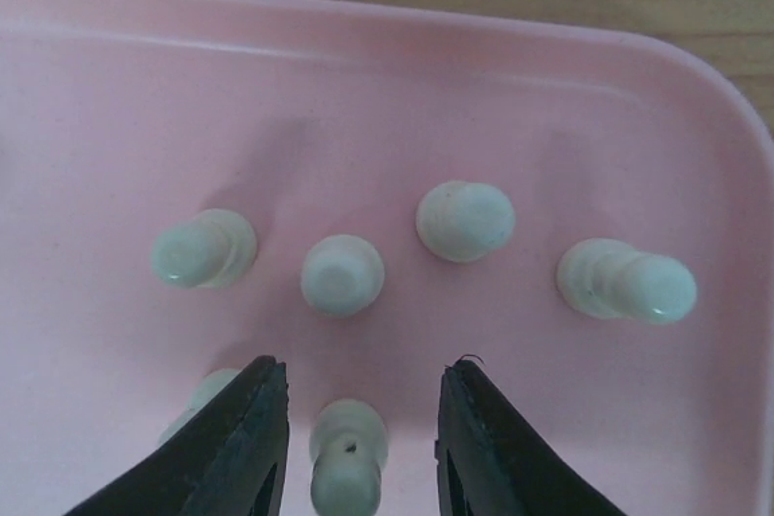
What is the Euclidean distance from the gripper fingertips to the white pawn at (608,278)?
Options: 4 inches | 2 inches | 6 inches | 3 inches
2 inches

closest to fingertips? the cream-white pawn at (207,251) / the pink rounded rectangular tray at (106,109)
Options: the cream-white pawn | the pink rounded rectangular tray
the cream-white pawn

